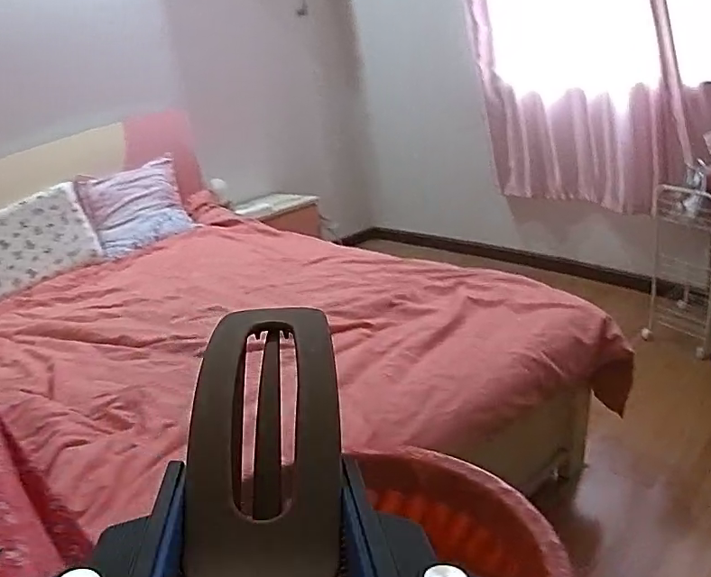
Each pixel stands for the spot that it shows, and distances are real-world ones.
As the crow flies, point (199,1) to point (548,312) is 2.30 meters.
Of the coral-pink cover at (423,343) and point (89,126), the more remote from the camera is point (89,126).
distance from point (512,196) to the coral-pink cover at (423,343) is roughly 1.74 meters
